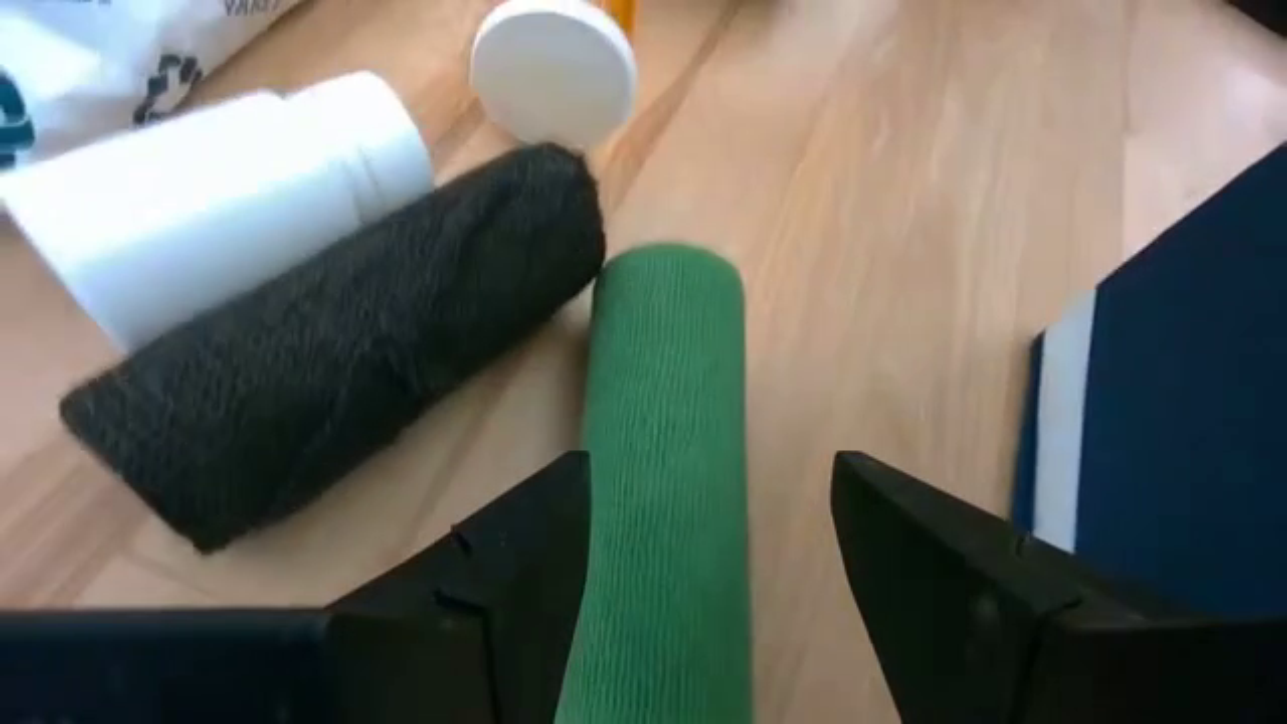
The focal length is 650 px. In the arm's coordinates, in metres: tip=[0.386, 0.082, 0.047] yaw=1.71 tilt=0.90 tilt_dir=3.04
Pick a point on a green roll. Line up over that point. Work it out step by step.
Green roll: pixel (664, 443)
Going straight down, the gripper lands at: (678, 502)
Error right in the picture: about -0.003 m
Error up in the picture: about 0.010 m
Picture right, in the arm's axes = (cos(yaw), sin(yaw)) = (cos(1.71), sin(1.71)) = (-0.139, 0.990)
Picture up, in the arm's axes = (-sin(yaw), cos(yaw)) = (-0.990, -0.139)
Move = error right * picture right + error up * picture up = -0.003 * (-0.139, 0.990) + 0.010 * (-0.990, -0.139) = (-0.009, -0.004) m
Target = tip + move = (0.386, 0.082) + (-0.009, -0.004) = (0.377, 0.078) m
Distance to move = sqrt((-0.009)^2 + (-0.004)^2) = 0.010 m
Lined up before moving (within 0.02 m)? 0.010 < 0.02, so yes
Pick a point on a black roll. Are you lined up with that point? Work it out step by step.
Black roll: pixel (344, 350)
Going straight down, the gripper lands at: (678, 502)
Error right in the picture: about -0.063 m
Error up in the picture: about 0.021 m
Picture right, in the arm's axes = (cos(yaw), sin(yaw)) = (cos(1.71), sin(1.71)) = (-0.139, 0.990)
Picture up, in the arm's axes = (-sin(yaw), cos(yaw)) = (-0.990, -0.139)
Move = error right * picture right + error up * picture up = -0.063 * (-0.139, 0.990) + 0.021 * (-0.990, -0.139) = (-0.012, -0.065) m
Target = tip + move = (0.386, 0.082) + (-0.012, -0.065) = (0.374, 0.017) m
Distance to move = sqrt((-0.012)^2 + (-0.065)^2) = 0.066 m
Lined up (within 0.02 m)? 0.066 >= 0.02, so no
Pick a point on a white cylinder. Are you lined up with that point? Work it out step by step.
White cylinder: pixel (224, 192)
Going straight down, the gripper lands at: (678, 502)
Error right in the picture: about -0.090 m
Error up in the picture: about 0.050 m
Picture right, in the arm's axes = (cos(yaw), sin(yaw)) = (cos(1.71), sin(1.71)) = (-0.139, 0.990)
Picture up, in the arm's axes = (-sin(yaw), cos(yaw)) = (-0.990, -0.139)
Move = error right * picture right + error up * picture up = -0.090 * (-0.139, 0.990) + 0.050 * (-0.990, -0.139) = (-0.037, -0.096) m
Target = tip + move = (0.386, 0.082) + (-0.037, -0.096) = (0.349, -0.014) m
Distance to move = sqrt((-0.037)^2 + (-0.096)^2) = 0.103 m
Lined up (within 0.02 m)? 0.103 >= 0.02, so no
